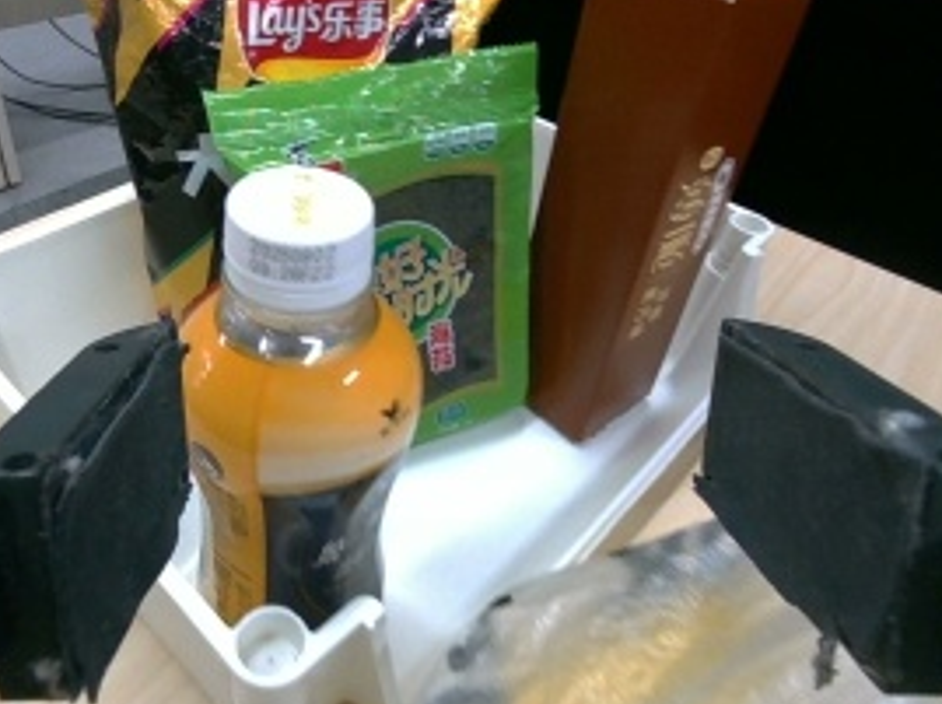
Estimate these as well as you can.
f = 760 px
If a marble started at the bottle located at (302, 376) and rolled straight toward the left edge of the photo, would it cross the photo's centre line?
no

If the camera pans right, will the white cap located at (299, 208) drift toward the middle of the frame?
no

